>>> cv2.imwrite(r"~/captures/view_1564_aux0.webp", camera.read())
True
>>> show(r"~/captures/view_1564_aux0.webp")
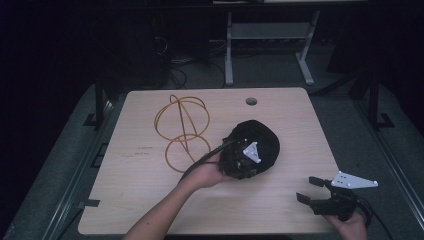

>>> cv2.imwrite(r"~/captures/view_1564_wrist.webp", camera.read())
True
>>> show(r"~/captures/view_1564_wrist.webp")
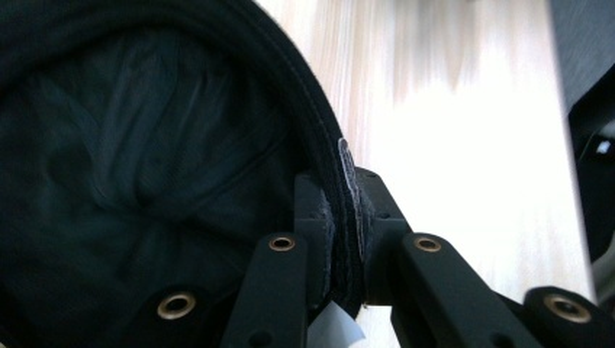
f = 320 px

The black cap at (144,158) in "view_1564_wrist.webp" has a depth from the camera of 17.0 centimetres.
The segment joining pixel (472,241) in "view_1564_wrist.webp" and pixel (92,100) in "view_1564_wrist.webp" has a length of 22.8 centimetres.
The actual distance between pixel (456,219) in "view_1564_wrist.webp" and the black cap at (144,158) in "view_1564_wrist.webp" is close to 17.7 centimetres.
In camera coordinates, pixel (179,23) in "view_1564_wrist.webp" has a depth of 15.3 centimetres.
